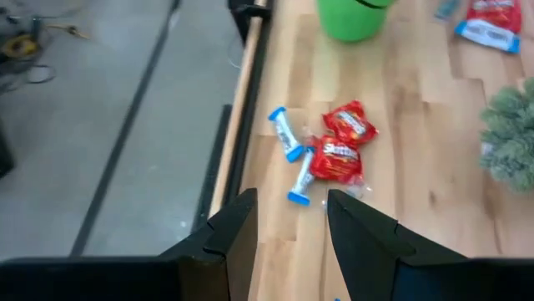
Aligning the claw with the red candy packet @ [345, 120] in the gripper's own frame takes 10.7 cm right and 4.0 cm down.
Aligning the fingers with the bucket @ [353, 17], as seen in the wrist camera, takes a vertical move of 11.1 cm up.
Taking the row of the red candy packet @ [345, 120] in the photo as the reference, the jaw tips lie below it.
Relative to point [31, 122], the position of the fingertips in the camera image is lower.
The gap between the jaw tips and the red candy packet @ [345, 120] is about 33.4 cm.
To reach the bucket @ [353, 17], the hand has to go right.
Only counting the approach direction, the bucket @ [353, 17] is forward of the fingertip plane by 37.3 cm.
